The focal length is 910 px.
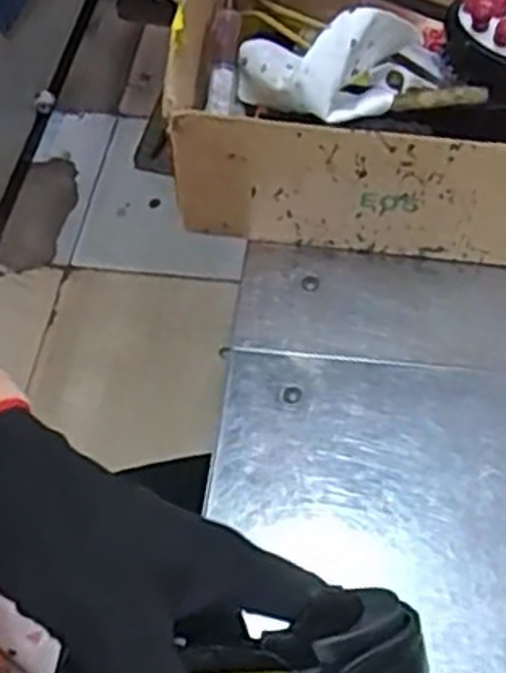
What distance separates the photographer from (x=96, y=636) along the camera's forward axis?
0.924 ft

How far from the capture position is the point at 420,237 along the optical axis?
55.8 cm

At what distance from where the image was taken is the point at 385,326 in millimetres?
551

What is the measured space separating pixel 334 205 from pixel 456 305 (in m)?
0.10

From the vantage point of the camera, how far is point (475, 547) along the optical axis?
465mm

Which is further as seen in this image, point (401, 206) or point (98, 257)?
point (98, 257)

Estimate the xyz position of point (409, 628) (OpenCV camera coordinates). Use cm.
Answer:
(5.0, 9.3, 29.0)

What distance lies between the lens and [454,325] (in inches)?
21.58

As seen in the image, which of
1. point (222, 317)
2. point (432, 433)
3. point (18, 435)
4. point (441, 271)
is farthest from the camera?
point (222, 317)

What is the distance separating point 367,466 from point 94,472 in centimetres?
22.3

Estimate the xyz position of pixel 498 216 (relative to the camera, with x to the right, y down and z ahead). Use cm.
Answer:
(14.5, -7.1, 53.1)

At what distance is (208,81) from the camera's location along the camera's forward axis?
59.3cm

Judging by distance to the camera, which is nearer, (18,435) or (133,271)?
(18,435)

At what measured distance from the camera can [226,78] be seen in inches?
23.28

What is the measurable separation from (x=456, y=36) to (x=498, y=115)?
0.199 ft

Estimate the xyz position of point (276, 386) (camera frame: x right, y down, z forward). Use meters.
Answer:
(0.014, 0.029, 0.527)

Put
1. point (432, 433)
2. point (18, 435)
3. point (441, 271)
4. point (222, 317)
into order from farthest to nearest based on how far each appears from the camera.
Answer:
1. point (222, 317)
2. point (441, 271)
3. point (432, 433)
4. point (18, 435)

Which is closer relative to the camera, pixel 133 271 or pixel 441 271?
pixel 441 271

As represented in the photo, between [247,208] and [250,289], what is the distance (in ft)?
0.17

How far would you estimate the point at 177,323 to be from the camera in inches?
59.44

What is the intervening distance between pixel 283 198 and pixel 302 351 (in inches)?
3.66

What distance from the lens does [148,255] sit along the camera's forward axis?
60.00 inches

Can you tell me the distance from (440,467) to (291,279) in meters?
0.15
